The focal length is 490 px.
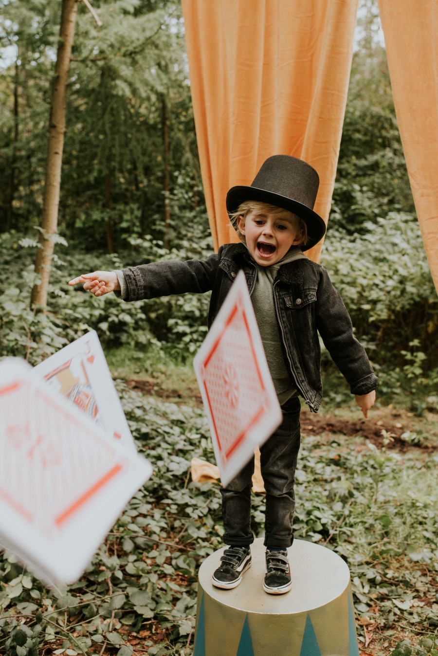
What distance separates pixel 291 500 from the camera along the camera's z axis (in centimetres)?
167

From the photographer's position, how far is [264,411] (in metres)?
0.71

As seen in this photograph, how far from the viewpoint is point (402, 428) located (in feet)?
13.1

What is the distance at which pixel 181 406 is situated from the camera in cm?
370

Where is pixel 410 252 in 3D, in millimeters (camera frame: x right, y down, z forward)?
(1822, -718, 4664)

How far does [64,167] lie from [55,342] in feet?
15.6

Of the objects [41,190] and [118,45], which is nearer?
[118,45]

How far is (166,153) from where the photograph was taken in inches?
260

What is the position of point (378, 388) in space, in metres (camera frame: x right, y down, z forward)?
(1.52, 0.58, 4.67)

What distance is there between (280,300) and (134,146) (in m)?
5.44

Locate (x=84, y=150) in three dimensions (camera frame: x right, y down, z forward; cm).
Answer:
(-183, -242, 670)

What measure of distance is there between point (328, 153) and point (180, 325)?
3137mm

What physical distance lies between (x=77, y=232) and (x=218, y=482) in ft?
17.9

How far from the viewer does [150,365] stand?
5.15m

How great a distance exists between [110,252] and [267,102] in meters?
4.82

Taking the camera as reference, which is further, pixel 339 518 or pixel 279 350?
pixel 339 518

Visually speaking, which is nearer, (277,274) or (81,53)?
(277,274)

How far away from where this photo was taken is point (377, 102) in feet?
25.8

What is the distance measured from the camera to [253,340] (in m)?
0.73

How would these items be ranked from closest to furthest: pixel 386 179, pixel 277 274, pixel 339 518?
1. pixel 277 274
2. pixel 339 518
3. pixel 386 179

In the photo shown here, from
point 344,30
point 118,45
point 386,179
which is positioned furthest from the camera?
point 386,179

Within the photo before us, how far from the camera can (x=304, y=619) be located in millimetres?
1449

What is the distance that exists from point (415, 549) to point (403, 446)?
1368 millimetres
